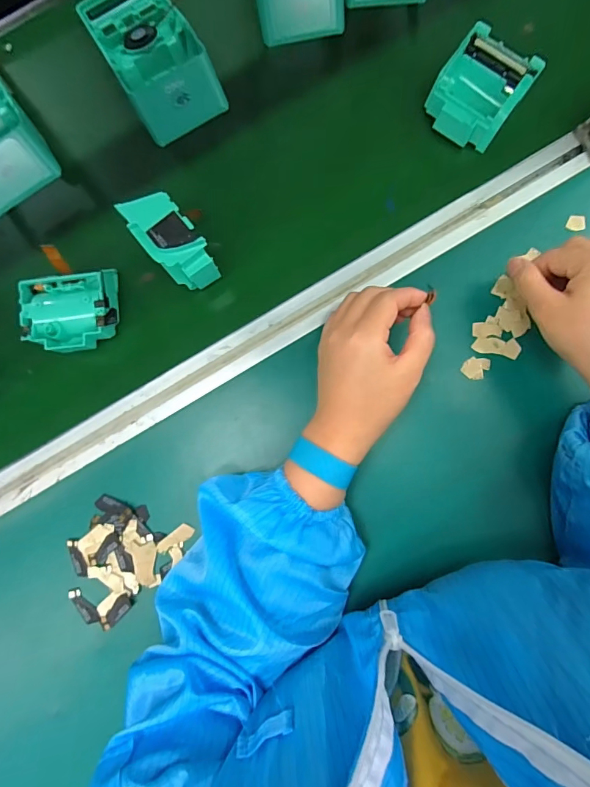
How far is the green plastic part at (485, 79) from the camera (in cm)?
38.9
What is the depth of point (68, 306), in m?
0.37
